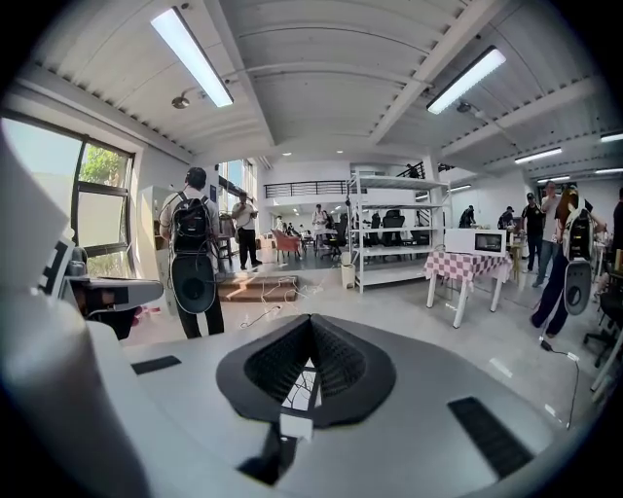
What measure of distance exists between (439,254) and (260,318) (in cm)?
226.2

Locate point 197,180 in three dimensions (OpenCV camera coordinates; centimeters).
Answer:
(-96.5, -55.5, 98.2)

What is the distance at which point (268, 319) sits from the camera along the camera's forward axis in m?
1.665

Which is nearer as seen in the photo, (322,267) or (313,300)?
(313,300)

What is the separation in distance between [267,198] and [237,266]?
2909mm

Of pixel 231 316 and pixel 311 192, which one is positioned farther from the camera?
pixel 311 192

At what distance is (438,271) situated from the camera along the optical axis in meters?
1.374

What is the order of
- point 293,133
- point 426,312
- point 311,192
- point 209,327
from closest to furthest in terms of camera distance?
point 209,327
point 426,312
point 293,133
point 311,192

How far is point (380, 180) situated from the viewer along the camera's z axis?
7.199ft

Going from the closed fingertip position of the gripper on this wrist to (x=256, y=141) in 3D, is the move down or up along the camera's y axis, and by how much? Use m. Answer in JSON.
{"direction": "up", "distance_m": 2.064}

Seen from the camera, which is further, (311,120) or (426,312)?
(311,120)

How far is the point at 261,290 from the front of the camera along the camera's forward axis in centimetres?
232.6

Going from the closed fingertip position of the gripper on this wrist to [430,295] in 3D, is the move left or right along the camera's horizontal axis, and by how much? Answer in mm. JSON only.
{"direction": "right", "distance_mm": 1506}

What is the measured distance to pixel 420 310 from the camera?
155.3 cm

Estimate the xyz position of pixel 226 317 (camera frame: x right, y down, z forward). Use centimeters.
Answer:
(-113.4, 92.9, 166.4)

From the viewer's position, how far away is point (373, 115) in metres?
1.801

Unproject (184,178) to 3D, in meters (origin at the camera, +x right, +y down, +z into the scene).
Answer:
(-2.650, -1.414, 2.310)

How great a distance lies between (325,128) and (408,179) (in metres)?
1.701

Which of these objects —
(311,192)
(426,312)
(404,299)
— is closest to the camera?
(426,312)

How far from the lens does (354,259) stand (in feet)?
8.310

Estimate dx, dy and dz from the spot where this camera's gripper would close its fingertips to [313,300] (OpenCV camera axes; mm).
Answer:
(22, 749, 2036)

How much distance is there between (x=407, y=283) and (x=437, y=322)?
1169 millimetres

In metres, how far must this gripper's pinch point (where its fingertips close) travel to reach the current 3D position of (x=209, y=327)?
1.549

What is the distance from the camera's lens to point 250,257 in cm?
342.8

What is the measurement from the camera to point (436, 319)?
4.310ft

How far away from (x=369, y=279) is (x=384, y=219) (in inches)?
52.71

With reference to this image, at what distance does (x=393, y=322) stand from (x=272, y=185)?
5342mm
